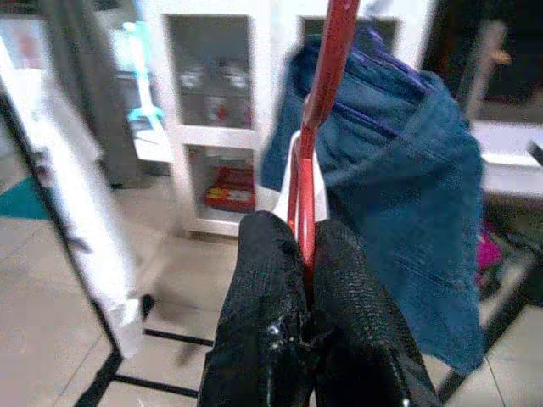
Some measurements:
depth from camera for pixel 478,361 39.5 cm
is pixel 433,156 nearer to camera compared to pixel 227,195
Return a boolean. True
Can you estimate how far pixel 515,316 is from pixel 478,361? 26.4 cm
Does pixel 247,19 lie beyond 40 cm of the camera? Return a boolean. True
